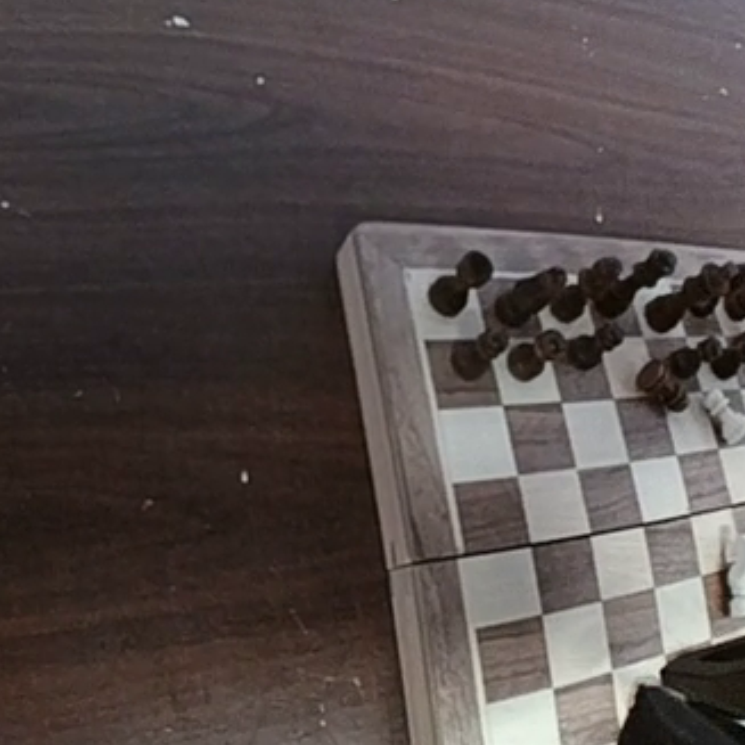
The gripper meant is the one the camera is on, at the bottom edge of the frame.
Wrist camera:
What's the lateral misalignment of the white pawn @ column 732, row 424 relative to the jaws, in centimetres?
right by 21
From the tips of the fingers, how far forward along the approach axis is the white pawn @ column 732, row 424, in centimetres? Digits only.
23
